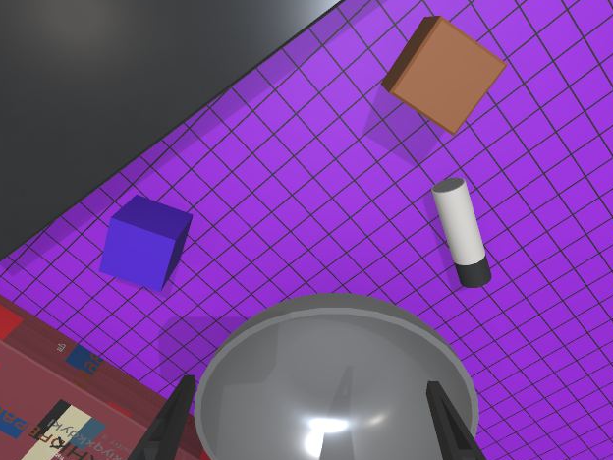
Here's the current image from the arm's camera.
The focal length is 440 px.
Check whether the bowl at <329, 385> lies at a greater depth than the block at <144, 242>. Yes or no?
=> Yes
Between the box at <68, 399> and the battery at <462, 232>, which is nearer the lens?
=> The battery
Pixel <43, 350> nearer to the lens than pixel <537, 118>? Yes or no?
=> No
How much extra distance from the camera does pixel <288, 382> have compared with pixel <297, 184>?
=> 0.043 metres
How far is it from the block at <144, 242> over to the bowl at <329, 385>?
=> 0.126 metres
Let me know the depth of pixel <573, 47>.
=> 0.170 metres
